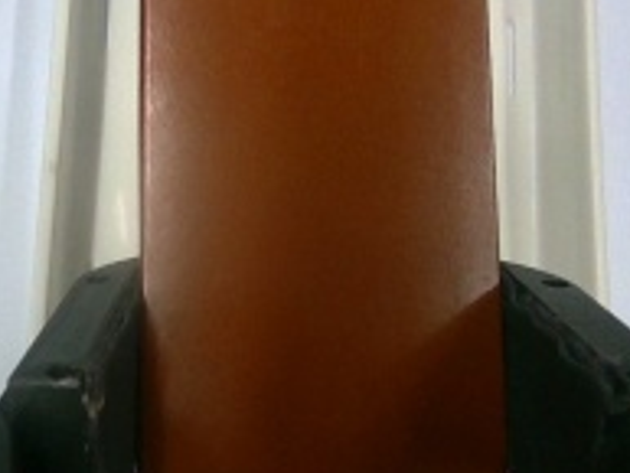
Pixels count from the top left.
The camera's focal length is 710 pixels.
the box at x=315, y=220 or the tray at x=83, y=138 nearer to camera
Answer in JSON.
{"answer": "box"}
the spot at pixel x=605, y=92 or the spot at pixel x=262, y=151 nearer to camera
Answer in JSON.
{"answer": "spot at pixel x=262, y=151"}
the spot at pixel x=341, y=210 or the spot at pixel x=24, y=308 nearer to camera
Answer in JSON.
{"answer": "spot at pixel x=341, y=210"}
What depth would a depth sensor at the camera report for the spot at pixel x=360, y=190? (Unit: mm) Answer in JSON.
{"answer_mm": 83}
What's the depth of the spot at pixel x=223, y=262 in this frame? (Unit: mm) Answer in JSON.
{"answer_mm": 80}
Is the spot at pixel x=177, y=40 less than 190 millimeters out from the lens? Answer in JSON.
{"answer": true}
